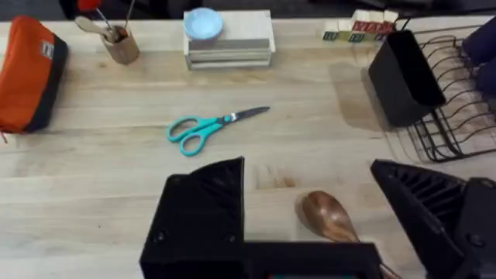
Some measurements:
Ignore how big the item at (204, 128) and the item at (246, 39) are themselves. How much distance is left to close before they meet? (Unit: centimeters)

10

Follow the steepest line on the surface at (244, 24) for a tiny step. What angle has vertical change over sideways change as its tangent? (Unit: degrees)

1

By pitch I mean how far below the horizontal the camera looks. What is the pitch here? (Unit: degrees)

68

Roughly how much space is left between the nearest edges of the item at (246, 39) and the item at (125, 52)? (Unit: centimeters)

10

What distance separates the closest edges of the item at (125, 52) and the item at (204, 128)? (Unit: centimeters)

18

